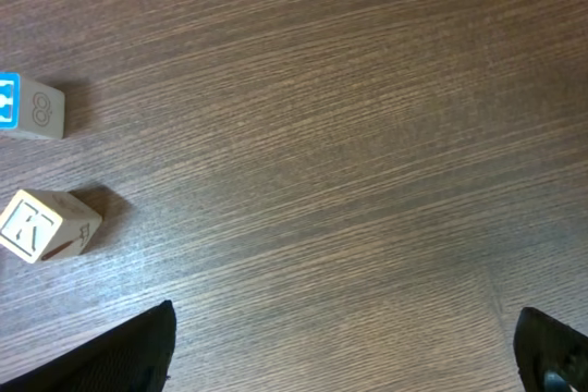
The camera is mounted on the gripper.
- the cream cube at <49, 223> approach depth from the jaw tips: 9cm
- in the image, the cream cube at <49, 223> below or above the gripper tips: above
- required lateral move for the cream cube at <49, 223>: left
